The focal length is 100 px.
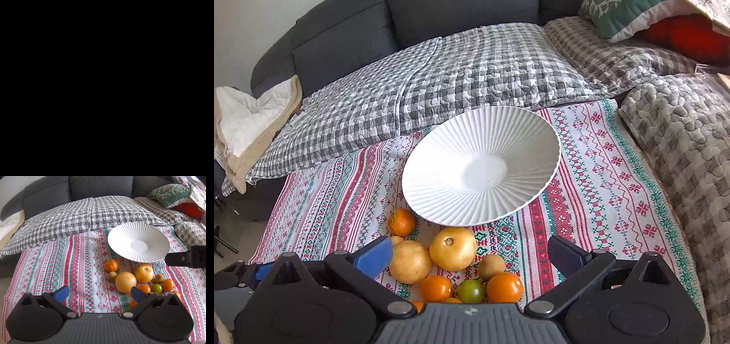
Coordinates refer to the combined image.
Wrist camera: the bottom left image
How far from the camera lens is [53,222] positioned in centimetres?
41.1

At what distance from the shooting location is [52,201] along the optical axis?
681 mm

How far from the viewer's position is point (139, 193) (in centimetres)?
64.3

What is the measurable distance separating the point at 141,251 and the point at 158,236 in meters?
0.099

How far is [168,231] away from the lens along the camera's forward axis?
13.11 inches

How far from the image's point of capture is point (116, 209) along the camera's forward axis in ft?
1.367

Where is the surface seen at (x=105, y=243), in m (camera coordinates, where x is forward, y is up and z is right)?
(0.342, 0.076, 0.021)

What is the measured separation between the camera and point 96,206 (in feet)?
1.584

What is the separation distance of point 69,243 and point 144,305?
0.363m

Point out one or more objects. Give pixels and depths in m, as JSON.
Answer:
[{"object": "striped cloth", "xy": [77, 266], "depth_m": 0.285}, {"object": "stemmed mandarin", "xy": [111, 265], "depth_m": 0.248}]

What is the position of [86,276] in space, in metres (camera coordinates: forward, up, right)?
(0.262, -0.032, -0.038)

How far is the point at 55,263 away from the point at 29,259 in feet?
0.582

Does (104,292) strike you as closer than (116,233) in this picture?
Yes

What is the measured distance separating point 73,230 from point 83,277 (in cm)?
23.6

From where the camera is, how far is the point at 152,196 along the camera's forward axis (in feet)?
1.717

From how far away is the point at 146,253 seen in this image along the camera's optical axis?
0.916ft

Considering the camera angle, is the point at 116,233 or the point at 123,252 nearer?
the point at 123,252

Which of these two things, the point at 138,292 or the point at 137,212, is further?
the point at 137,212
